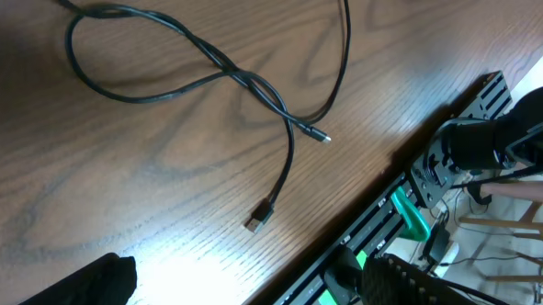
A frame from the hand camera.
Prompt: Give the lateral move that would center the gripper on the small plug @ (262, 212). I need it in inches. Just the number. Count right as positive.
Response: 0.5

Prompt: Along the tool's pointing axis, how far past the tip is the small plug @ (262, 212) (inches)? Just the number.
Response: 7.1

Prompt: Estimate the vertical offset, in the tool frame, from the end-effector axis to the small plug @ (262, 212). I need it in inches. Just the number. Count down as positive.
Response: 4.1

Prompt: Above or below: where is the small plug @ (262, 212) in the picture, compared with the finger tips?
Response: above

